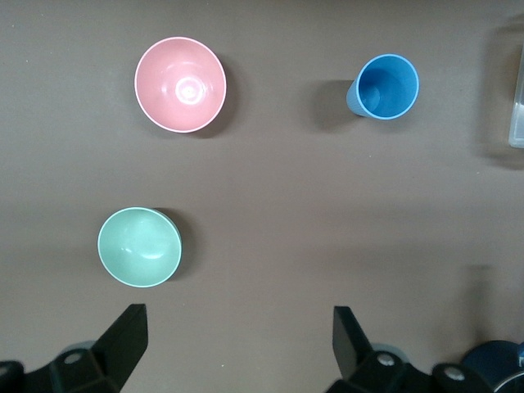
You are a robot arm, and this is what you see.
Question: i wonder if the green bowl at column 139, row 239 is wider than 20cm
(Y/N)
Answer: N

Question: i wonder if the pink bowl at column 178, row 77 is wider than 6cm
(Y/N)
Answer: Y

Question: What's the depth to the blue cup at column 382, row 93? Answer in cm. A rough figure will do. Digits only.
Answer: 50

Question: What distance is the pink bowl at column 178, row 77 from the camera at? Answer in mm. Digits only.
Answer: 499

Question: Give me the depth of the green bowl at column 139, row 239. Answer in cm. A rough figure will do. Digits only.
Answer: 56

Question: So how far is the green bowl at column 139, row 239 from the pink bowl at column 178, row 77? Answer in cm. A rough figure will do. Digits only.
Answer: 28

